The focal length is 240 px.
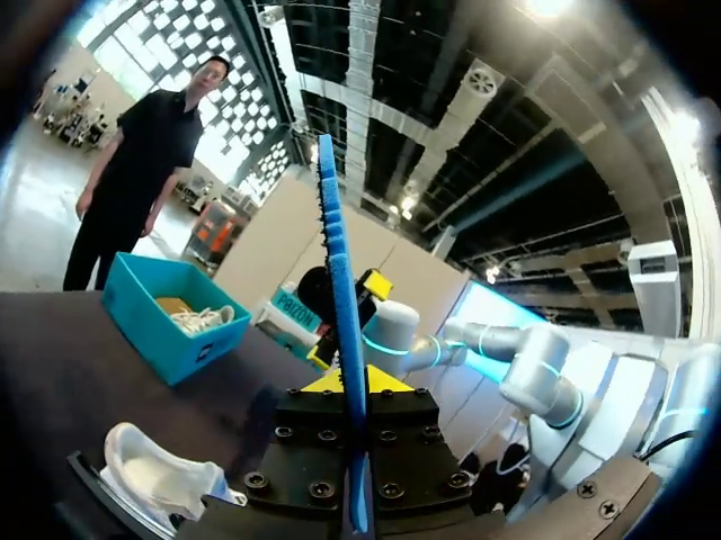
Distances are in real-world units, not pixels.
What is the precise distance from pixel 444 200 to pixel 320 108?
4.630 metres

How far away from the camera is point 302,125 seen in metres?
6.511

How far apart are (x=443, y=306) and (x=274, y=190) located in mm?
2276

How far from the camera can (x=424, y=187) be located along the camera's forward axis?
6111 mm

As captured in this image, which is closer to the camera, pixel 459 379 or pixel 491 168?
pixel 459 379

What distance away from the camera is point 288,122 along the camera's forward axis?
702.3 centimetres

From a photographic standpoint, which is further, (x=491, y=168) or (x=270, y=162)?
(x=270, y=162)

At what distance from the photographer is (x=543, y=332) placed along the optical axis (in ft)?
1.204

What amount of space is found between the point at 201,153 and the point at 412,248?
726.5 centimetres

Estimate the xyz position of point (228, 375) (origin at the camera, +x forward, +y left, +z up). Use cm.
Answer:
(53.1, 35.0, -26.8)

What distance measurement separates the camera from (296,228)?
252.0 cm

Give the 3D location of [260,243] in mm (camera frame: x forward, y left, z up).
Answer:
(2527, 1108, 364)

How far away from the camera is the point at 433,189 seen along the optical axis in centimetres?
646.3

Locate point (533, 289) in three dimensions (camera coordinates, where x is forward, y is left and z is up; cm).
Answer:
(581.5, -530.6, -42.8)

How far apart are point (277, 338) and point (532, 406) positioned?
73.60 inches

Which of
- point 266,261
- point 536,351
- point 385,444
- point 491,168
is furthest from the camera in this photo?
point 491,168

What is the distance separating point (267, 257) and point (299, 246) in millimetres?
384

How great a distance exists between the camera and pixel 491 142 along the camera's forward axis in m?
3.796

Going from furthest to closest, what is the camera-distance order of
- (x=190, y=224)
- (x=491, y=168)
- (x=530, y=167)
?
(x=190, y=224), (x=491, y=168), (x=530, y=167)

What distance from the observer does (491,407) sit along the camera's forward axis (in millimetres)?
2090

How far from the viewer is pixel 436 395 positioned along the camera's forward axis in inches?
84.30

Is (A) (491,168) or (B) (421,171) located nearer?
(A) (491,168)

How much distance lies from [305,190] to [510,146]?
412.6 cm
